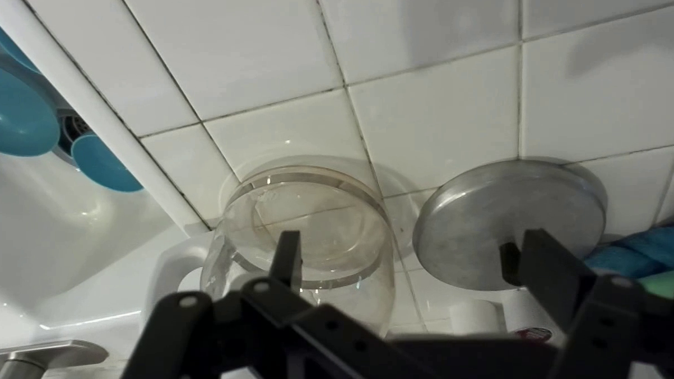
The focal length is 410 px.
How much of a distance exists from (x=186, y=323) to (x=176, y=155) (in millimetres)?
257

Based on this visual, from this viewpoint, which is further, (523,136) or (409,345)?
(523,136)

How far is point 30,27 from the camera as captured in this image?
261 mm

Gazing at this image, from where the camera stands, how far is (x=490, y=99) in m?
0.278

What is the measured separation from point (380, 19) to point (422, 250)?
0.202 meters

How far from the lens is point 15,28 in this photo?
26.1cm

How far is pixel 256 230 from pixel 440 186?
0.161 m

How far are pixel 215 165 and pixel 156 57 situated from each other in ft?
0.308

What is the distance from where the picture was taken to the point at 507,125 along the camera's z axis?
0.292 metres

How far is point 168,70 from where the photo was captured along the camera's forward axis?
0.912 feet

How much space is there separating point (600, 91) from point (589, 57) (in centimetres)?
2.9

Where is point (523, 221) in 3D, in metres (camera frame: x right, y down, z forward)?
(0.150, 0.026, 0.330)

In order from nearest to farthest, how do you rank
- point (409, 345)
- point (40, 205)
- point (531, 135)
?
point (409, 345) → point (531, 135) → point (40, 205)

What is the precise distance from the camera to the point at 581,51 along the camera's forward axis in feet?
0.823

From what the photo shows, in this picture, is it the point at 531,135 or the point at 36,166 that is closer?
the point at 531,135

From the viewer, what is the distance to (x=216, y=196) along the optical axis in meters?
0.360

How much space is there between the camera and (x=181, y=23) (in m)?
0.254

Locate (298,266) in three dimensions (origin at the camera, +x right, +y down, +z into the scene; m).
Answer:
(-0.014, 0.027, 0.143)

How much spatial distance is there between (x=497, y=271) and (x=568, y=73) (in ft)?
0.622

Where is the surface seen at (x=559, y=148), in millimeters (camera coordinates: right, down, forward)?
(165, -30, 304)

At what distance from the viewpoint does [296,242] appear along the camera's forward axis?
14.5 cm

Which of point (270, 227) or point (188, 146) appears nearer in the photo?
point (188, 146)

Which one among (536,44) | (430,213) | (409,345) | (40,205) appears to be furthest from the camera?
(40,205)
